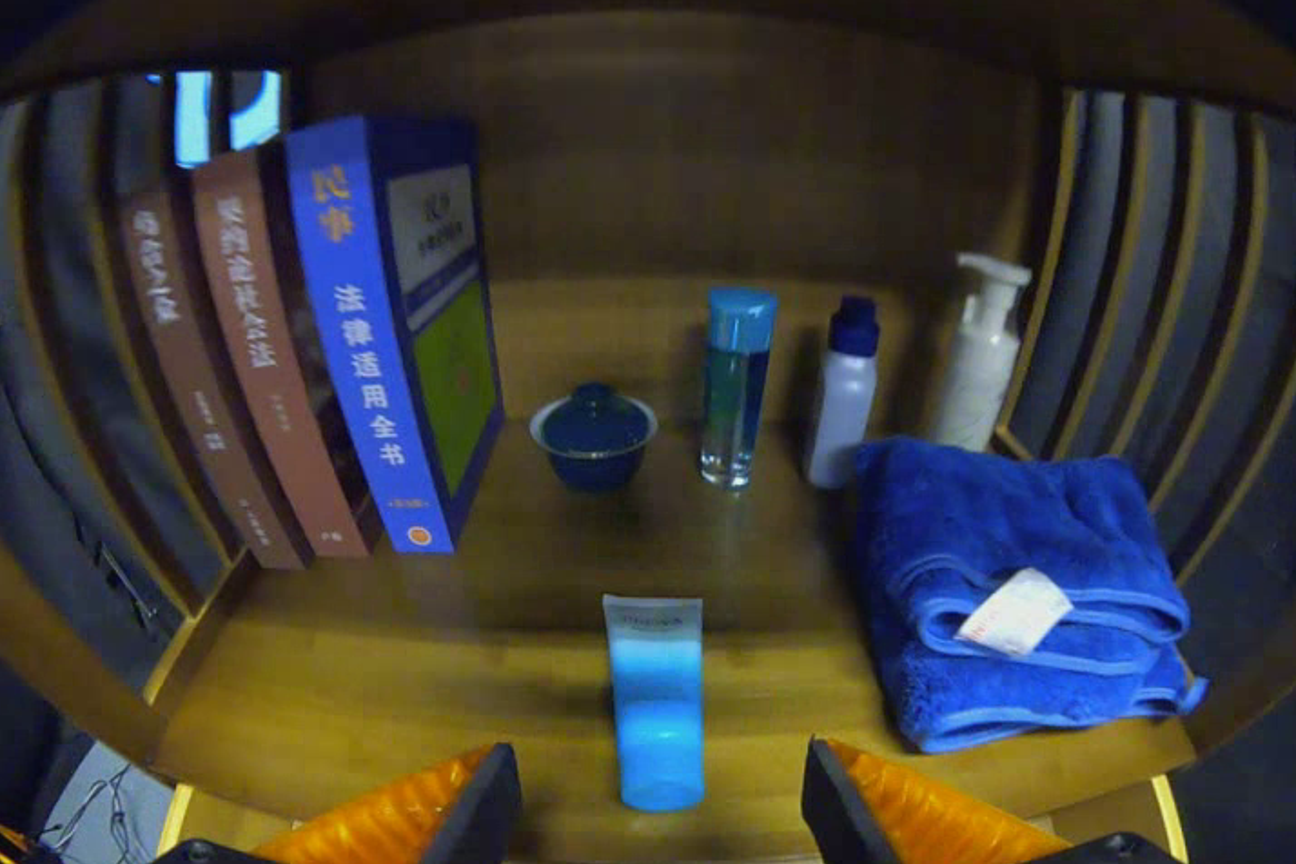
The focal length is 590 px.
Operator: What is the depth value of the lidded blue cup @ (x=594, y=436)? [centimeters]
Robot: around 33.5 cm
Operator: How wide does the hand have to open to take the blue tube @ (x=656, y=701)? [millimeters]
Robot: around 36 mm
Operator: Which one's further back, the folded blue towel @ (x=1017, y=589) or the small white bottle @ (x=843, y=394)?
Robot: the small white bottle
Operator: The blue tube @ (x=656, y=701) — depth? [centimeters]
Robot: around 22.1 cm
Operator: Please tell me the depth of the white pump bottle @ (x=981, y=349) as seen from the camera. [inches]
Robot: around 12.3 in
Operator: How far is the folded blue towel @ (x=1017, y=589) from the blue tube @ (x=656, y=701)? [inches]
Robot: around 6.0 in
